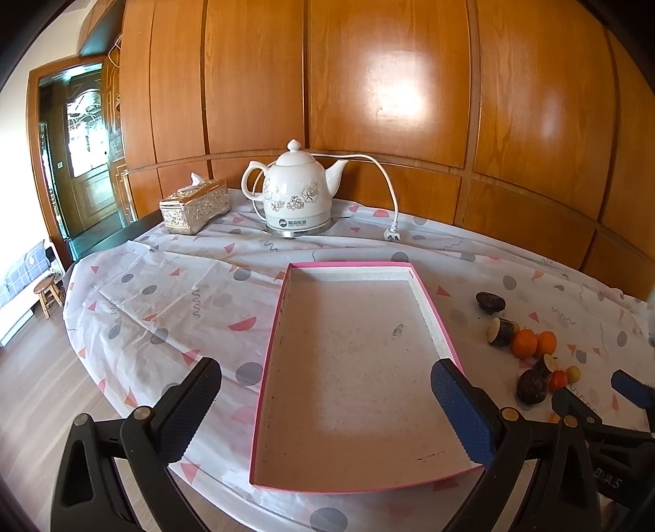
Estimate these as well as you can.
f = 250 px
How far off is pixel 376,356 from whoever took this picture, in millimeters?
It's about 266 millimeters away.
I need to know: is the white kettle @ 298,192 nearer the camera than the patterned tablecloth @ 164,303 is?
no
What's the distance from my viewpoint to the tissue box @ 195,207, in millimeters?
I'd estimate 542 millimeters.
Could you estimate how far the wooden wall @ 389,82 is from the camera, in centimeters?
About 39.6 centimeters from the camera.
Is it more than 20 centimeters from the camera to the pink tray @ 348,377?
yes
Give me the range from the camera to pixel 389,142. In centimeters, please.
Its depth is about 48.1 centimeters.
